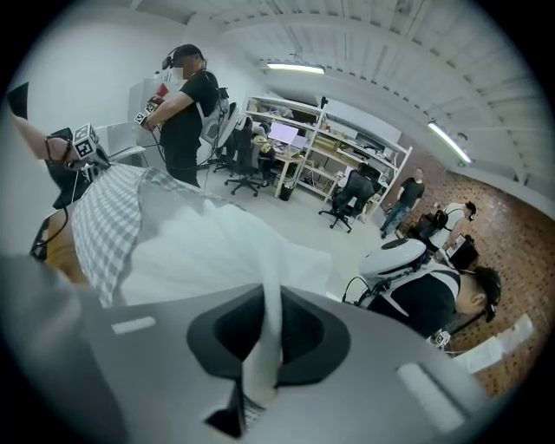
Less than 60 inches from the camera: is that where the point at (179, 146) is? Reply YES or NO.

YES.

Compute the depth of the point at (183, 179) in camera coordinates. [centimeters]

About 102.9 centimeters.

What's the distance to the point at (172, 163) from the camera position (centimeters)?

About 91.0 centimeters.

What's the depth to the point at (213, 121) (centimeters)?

About 94.7 centimeters.

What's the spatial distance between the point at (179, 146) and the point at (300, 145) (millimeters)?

About 2512 millimeters.

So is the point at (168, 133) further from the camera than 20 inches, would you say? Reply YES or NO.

YES.

